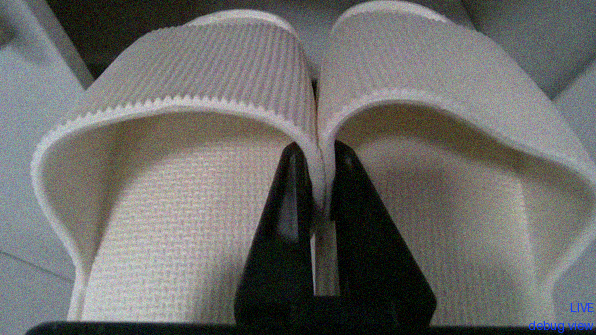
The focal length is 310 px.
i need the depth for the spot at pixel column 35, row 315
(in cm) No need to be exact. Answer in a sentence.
The spot at pixel column 35, row 315 appears at a camera distance of 63 centimeters.
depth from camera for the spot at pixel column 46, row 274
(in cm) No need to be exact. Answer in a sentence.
From where the picture was taken, the spot at pixel column 46, row 274 is about 68 centimeters away.
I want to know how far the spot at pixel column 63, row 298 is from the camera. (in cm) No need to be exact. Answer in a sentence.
The distance between the lens and the spot at pixel column 63, row 298 is 65 centimeters.
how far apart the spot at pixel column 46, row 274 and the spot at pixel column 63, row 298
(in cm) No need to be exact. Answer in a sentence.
Between the spot at pixel column 46, row 274 and the spot at pixel column 63, row 298, the distance is 8 centimeters.
